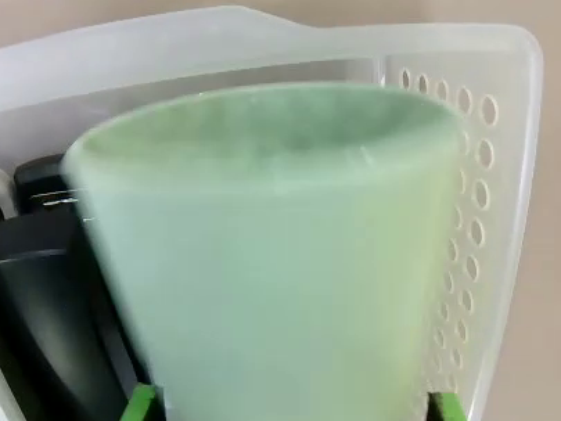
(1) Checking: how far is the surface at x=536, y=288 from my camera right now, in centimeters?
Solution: 24.1 cm
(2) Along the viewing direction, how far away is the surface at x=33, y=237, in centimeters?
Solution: 12.7 cm
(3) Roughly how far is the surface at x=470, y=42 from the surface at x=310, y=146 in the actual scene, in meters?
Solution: 0.044 m
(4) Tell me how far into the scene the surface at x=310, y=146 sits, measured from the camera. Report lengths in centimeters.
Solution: 11.4 cm
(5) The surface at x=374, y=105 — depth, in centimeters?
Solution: 10.7 cm
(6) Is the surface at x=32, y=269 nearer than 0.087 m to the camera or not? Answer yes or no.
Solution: no
